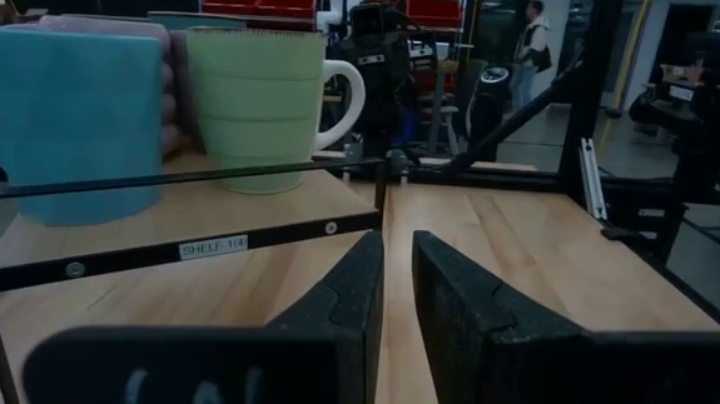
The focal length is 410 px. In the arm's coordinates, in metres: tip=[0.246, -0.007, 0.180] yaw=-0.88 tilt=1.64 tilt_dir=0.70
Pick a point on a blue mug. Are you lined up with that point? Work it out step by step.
Blue mug: at (64, 123)
Where the gripper would land if lowered vertically: below the picture
Gap right in the picture ≈ -0.158 m
Gap up in the picture ≈ 0.096 m
Picture right, in the arm's axes = (cos(yaw), sin(yaw)) = (cos(-0.88), sin(-0.88)) = (0.637, -0.771)
Picture up, in the arm's axes = (-sin(yaw), cos(yaw)) = (0.771, 0.637)
Move = gap right * picture right + gap up * picture up = -0.158 * (0.637, -0.771) + 0.096 * (0.771, 0.637) = (-0.027, 0.183) m
New position = tip + move = (0.246, -0.007) + (-0.027, 0.183) = (0.219, 0.176) m
Length of the move = sqrt((-0.027)^2 + 0.183^2) = 0.185 m
Lined up (within 0.02 m)? 0.185 >= 0.02, so no
